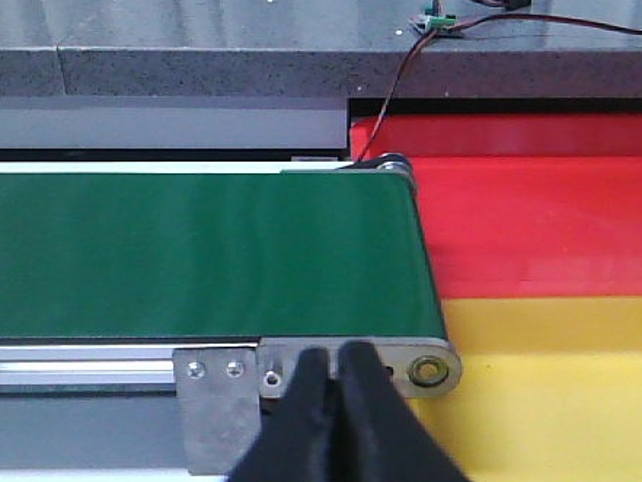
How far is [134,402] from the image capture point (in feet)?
1.173

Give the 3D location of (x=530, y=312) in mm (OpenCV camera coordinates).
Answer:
(109, 37, 374)

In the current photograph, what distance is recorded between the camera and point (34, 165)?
589 millimetres

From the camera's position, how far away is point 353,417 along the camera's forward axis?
3.55 inches

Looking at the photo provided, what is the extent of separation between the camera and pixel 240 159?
23.83 inches

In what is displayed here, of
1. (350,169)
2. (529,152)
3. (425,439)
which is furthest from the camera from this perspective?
(529,152)

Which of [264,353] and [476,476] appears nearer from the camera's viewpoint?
[264,353]

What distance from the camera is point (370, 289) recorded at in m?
0.318

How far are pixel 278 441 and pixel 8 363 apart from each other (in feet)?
0.784

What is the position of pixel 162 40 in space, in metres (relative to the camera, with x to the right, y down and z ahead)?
(-0.124, -0.157, 0.558)

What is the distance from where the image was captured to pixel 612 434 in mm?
332

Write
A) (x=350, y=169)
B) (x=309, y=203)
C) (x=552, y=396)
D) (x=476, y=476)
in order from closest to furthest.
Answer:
(x=476, y=476) < (x=552, y=396) < (x=309, y=203) < (x=350, y=169)

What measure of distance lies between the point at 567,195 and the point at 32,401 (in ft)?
1.264

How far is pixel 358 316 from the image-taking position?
30.0cm

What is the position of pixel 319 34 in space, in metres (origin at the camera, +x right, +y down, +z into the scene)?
(-0.001, -0.168, 0.577)

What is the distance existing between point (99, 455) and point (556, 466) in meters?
0.202

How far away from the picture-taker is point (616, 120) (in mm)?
570

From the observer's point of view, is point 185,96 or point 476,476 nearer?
point 476,476

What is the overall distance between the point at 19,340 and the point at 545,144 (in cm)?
43.6

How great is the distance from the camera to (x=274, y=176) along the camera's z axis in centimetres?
41.1

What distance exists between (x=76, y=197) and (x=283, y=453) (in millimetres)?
339

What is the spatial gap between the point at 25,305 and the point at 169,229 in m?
0.080

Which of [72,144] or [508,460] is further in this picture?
[72,144]
